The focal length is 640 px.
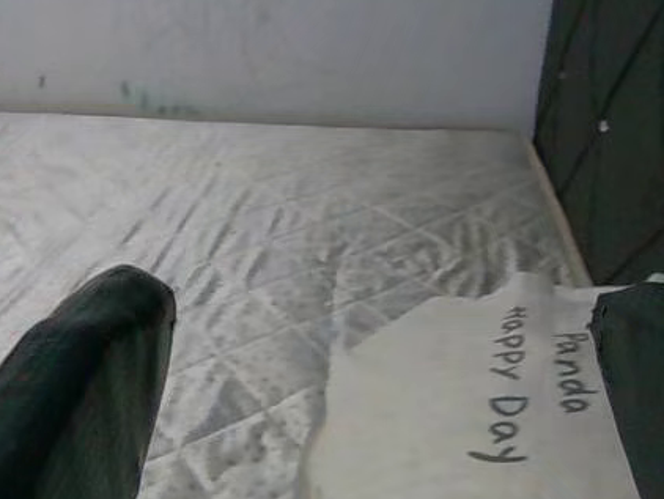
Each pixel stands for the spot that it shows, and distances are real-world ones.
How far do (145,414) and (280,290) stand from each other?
0.713 metres

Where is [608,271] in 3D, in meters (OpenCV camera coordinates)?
(0.325, 0.026, 0.745)

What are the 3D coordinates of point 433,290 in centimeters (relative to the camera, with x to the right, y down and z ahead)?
(12.8, 5.2, 79.9)

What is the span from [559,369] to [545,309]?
86 mm

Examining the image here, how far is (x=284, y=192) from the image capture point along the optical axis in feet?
3.415

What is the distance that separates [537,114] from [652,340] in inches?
47.19

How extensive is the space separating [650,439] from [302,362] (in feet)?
2.003

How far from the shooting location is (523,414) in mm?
379

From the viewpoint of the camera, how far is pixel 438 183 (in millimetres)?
1059

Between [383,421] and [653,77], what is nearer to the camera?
[383,421]

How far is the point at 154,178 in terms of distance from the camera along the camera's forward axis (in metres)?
1.095

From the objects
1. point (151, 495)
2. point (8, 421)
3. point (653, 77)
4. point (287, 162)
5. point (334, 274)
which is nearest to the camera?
point (8, 421)

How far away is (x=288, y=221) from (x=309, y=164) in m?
0.216

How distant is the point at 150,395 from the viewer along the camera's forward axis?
91 mm

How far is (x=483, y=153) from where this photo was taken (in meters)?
1.164

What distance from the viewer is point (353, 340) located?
71.6 centimetres

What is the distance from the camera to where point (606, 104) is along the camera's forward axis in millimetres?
798

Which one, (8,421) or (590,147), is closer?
(8,421)

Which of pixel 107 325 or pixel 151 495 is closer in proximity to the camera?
pixel 107 325

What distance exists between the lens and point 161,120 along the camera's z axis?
1.347 meters

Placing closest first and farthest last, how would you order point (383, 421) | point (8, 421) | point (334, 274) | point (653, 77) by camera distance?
point (8, 421) < point (383, 421) < point (653, 77) < point (334, 274)

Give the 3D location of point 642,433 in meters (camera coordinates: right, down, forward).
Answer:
(0.044, 0.026, 0.088)

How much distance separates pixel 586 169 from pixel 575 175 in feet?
0.163
